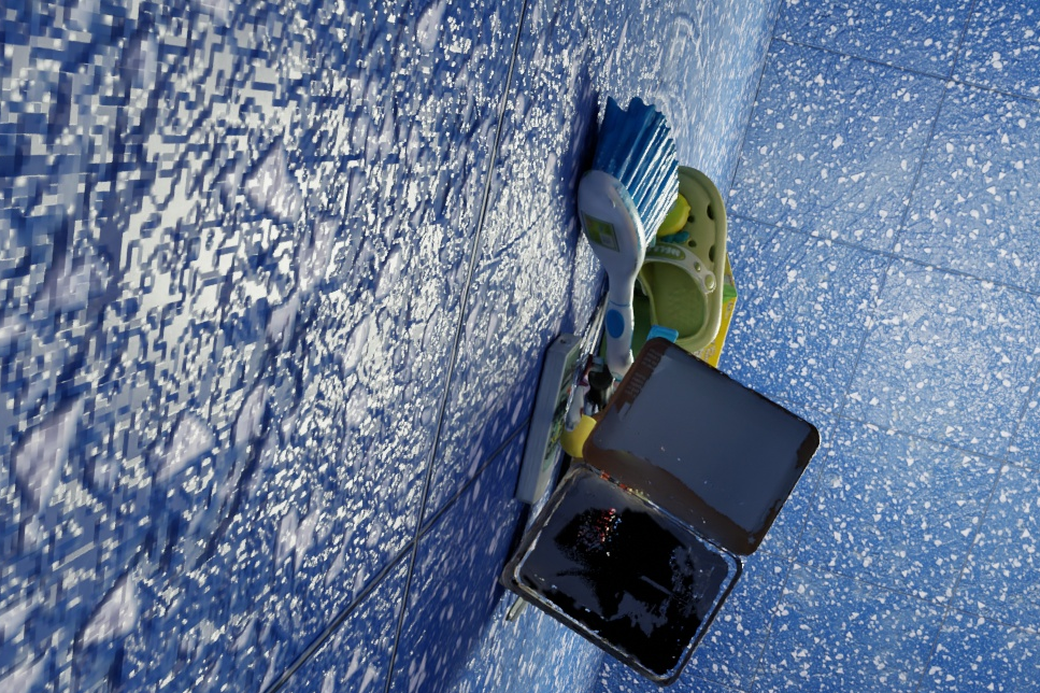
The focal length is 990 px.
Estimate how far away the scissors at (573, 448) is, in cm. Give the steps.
Edges: (586, 416), (504, 620)
True size across the line of sight ≈ 21.3 cm
Size in the image = √((586 − 504)² + (620 − 416)²) = 220 px
Distance = focal length × true size ÷ size in the image = 990 × 21.3 ÷ 220 = 95.8 cm
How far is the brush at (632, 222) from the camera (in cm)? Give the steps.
Edges: (670, 128), (607, 367)
True size across the line of sight ≈ 20.0 cm
Size in the image = √((670 − 607)² + (367 − 128)²) = 247 px
Distance = focal length × true size ÷ size in the image = 990 × 20.0 ÷ 247 = 80.2 cm
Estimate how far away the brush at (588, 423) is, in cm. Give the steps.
Edges: (666, 327), (565, 453)
True size across the line of sight ≈ 16.3 cm
Size in the image = √((666 − 565)² + (453 − 327)²) = 161 px
Distance = focal length × true size ÷ size in the image = 990 × 16.3 ÷ 161 = 100.2 cm
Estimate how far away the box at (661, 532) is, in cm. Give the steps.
Edges: (745, 386), (588, 640)
True size across the line of sight ≈ 26.2 cm
Size in the image = √((745 − 588)² + (640 − 386)²) = 299 px
Distance = focal length × true size ÷ size in the image = 990 × 26.2 ÷ 299 = 86.7 cm
